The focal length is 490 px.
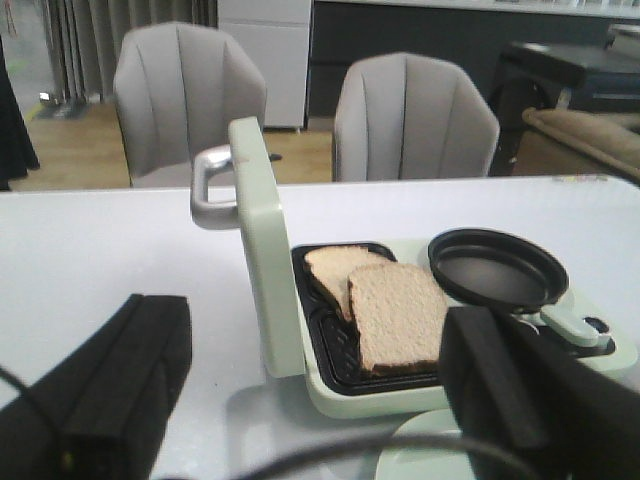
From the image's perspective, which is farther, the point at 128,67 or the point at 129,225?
the point at 128,67

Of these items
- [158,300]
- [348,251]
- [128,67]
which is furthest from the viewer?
[128,67]

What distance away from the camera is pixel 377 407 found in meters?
0.441

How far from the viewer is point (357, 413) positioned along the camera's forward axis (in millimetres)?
442

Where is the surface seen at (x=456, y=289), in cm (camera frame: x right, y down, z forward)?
(15.4, 8.2, 56.0)

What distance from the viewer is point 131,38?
1525 millimetres

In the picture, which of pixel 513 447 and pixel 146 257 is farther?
pixel 146 257

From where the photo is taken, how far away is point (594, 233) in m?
0.855

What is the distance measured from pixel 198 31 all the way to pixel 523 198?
1208mm

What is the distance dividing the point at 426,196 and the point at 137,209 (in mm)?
519

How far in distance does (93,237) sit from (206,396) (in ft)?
1.166

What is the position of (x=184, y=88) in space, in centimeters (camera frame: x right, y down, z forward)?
(-45.8, -43.4, 165.4)

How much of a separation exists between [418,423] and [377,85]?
109.8 cm

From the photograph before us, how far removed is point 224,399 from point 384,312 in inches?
7.17

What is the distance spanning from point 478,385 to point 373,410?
38.2 cm

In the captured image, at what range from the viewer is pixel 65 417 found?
0.067 m

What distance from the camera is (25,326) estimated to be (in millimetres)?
562

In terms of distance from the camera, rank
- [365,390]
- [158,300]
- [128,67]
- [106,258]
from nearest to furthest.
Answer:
[158,300]
[365,390]
[106,258]
[128,67]

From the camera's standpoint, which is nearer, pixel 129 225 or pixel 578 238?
pixel 129 225

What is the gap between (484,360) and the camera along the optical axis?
0.090 meters

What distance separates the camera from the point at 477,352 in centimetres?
9.2

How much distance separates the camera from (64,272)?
65.3 cm

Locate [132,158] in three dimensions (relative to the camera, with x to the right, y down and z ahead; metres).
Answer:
(-0.598, -0.188, 1.566)
